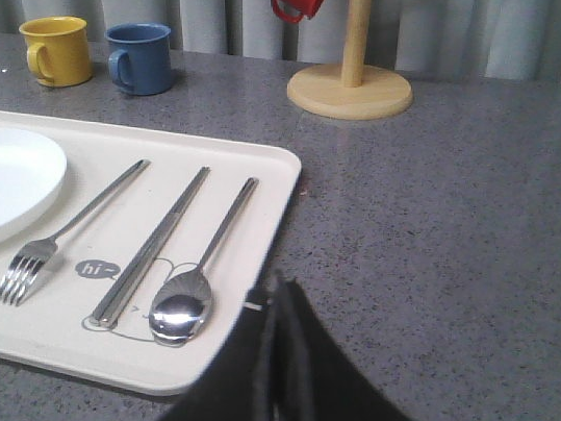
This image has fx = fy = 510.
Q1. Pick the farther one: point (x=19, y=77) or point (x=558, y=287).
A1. Point (x=19, y=77).

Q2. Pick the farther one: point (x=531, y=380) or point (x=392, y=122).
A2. Point (x=392, y=122).

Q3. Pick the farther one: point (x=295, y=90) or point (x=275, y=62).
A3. Point (x=275, y=62).

